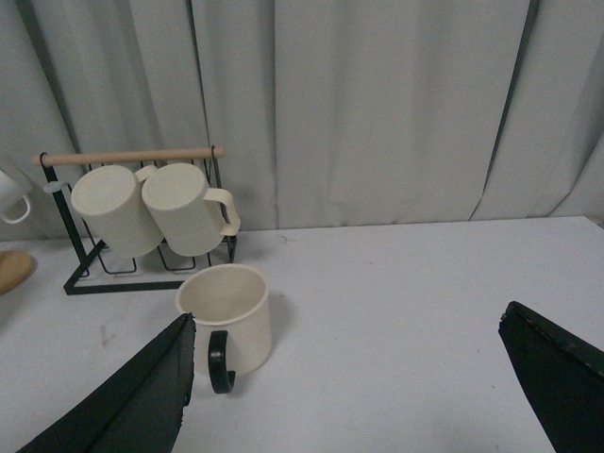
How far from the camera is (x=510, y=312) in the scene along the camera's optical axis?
9.7 cm

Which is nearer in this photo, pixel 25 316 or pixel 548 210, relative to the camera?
pixel 25 316

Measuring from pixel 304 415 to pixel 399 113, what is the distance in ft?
1.348

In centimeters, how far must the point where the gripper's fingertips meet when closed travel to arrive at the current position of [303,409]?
29.9

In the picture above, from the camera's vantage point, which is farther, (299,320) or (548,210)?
(548,210)

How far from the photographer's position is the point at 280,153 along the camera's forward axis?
1.816 feet

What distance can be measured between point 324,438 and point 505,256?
40.4cm

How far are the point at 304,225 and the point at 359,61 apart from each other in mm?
273

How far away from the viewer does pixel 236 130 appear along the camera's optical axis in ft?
1.748

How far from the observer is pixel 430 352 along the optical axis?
0.415m

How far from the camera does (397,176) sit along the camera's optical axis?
1.957ft

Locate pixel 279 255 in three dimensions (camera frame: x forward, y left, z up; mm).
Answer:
(586, 35, -38)

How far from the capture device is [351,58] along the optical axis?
0.489 meters

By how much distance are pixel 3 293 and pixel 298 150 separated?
46.0 cm

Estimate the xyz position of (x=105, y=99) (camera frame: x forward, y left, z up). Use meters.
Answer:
(0.490, 0.259, 0.173)

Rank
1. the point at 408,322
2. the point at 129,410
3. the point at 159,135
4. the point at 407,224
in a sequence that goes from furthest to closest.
the point at 407,224 → the point at 159,135 → the point at 408,322 → the point at 129,410

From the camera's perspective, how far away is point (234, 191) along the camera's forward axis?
594 millimetres

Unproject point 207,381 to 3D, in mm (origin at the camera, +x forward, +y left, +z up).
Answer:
(389, 99, -157)

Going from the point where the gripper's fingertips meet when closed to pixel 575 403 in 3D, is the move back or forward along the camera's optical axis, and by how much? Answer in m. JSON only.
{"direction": "back", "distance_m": 0.025}

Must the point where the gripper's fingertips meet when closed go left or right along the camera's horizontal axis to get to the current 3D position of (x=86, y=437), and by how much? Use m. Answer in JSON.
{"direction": "left", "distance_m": 0.043}

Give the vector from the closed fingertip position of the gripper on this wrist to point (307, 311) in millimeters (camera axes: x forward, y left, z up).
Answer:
(375, 2, -80)

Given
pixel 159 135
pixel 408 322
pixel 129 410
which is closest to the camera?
pixel 129 410

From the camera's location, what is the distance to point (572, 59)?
0.486m

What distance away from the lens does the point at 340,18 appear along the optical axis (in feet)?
1.512

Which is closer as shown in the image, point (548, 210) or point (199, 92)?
point (199, 92)

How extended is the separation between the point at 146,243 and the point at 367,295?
0.293m

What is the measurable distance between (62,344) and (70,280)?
0.109 meters
